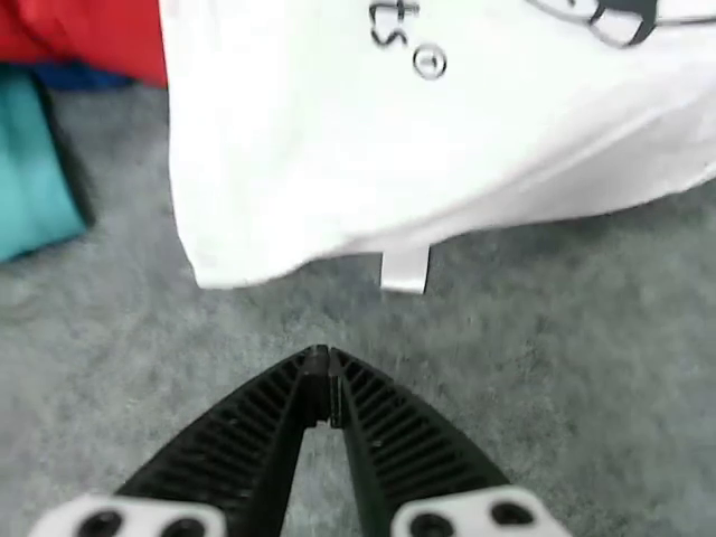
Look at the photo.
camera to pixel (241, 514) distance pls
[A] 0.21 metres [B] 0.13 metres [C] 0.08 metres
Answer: C
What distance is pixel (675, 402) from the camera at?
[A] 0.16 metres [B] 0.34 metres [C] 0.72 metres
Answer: A
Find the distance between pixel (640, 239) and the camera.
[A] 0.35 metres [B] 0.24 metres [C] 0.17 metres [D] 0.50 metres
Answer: C
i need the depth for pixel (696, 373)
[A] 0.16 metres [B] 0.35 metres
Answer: A
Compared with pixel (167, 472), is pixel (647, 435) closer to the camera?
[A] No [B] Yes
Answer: A
